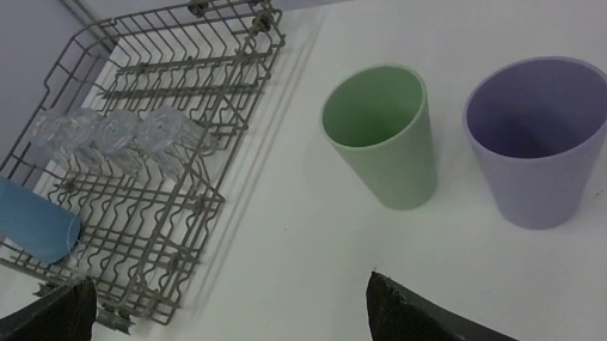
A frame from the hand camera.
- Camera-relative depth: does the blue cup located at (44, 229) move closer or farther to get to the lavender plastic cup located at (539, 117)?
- closer
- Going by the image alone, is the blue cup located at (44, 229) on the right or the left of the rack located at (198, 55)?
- left
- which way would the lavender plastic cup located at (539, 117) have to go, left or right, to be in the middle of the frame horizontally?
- left
